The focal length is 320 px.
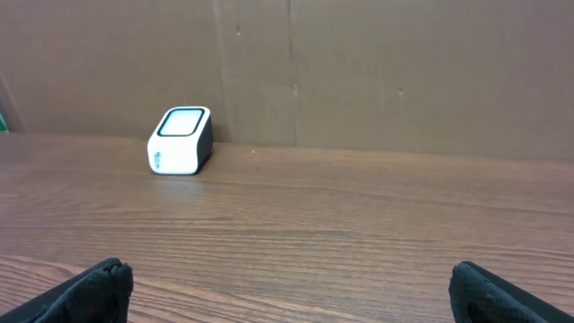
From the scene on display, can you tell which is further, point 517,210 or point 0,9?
point 0,9

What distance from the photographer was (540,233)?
375 millimetres

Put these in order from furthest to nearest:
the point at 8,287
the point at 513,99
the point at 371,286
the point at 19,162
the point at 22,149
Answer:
the point at 22,149 > the point at 19,162 > the point at 513,99 > the point at 8,287 > the point at 371,286

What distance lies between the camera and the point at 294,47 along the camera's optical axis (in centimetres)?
57.8

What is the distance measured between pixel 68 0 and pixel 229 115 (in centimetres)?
41.3

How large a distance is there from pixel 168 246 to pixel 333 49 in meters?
0.41

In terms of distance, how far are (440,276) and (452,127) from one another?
0.33 metres

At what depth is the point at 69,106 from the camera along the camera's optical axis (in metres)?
0.81

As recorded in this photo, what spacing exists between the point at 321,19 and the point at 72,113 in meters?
0.67

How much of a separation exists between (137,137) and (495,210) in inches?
29.15

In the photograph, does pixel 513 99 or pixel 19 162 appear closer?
pixel 513 99

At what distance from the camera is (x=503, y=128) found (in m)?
0.54

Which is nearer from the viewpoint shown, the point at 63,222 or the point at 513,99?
the point at 63,222

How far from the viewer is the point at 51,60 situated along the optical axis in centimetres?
76.6

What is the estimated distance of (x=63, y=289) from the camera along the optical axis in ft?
0.24

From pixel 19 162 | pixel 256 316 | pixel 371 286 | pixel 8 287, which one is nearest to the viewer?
pixel 256 316

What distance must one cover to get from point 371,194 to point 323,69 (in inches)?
9.70

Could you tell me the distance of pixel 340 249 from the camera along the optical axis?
0.38m

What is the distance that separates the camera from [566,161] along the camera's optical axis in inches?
20.94

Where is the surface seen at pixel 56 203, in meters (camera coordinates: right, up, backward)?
(-0.357, -0.065, -0.508)

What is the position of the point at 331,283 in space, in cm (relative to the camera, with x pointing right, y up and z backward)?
(4.6, -12.5, -33.1)

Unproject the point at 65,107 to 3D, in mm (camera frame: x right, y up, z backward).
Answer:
(-556, 136, -820)

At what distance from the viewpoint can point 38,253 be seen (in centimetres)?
40.3
